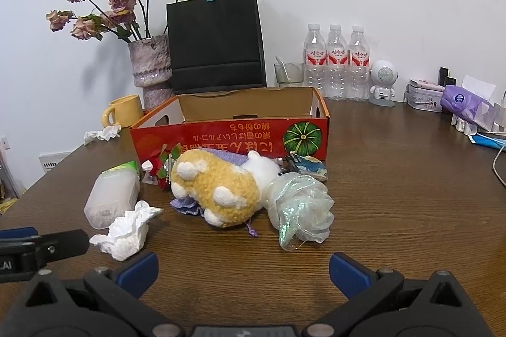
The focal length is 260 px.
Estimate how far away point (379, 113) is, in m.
0.60
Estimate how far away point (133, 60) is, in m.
0.67
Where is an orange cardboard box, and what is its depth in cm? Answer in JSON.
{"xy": [274, 122], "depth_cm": 37.5}
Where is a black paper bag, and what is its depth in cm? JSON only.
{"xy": [215, 33], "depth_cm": 60.4}
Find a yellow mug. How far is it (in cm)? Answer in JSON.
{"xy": [127, 111], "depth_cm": 67.1}
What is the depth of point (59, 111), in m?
0.95
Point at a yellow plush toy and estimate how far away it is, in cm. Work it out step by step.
Location: (229, 191)
Edge pixels: (178, 158), (260, 202)
Size in the image = sqrt((260 - 178)^2 + (202 - 158)^2) = 93 px
Real size: about 10.0 cm
Depth = focal length * real size / size in the image = 260 * 10.0 / 93 = 28.0 cm
